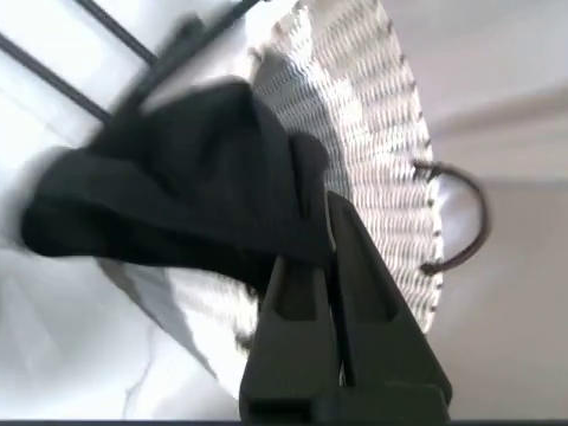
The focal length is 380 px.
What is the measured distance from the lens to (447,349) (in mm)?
946

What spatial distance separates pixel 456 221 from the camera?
1127 mm

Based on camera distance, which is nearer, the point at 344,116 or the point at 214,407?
the point at 344,116

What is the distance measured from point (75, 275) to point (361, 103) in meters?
0.540

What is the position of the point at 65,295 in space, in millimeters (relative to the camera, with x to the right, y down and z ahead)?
(-366, 138, 640)

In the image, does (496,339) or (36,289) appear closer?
(36,289)

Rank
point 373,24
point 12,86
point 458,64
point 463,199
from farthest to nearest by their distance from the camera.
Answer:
point 463,199 → point 458,64 → point 12,86 → point 373,24

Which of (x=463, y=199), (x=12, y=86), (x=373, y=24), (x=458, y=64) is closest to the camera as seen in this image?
(x=373, y=24)

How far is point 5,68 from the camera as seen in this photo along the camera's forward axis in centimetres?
58.0

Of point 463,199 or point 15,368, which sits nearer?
point 15,368

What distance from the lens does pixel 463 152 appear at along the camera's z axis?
1.014 metres

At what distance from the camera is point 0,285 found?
587mm

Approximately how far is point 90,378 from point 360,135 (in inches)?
24.17

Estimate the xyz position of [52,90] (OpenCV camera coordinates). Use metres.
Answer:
(-0.376, -0.200, 0.620)

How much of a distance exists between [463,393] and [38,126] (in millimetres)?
1016

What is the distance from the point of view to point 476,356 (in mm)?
895

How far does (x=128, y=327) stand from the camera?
0.705m

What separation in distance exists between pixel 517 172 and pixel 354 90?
0.713m

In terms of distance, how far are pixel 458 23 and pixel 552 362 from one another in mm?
724

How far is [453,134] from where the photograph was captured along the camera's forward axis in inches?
38.25

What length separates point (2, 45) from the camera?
57.4 centimetres

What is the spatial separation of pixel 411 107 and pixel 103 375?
0.675 metres

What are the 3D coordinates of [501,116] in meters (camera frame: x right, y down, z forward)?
(0.495, -0.220, 0.860)
